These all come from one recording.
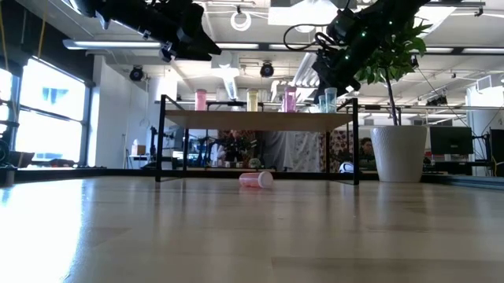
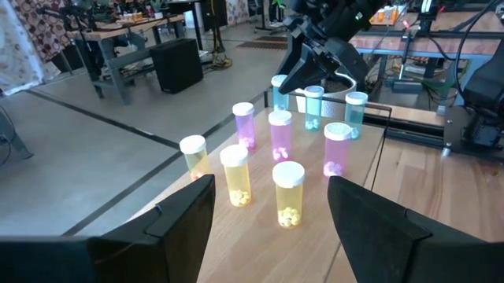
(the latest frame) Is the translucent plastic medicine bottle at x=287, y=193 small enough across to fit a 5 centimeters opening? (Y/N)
Y
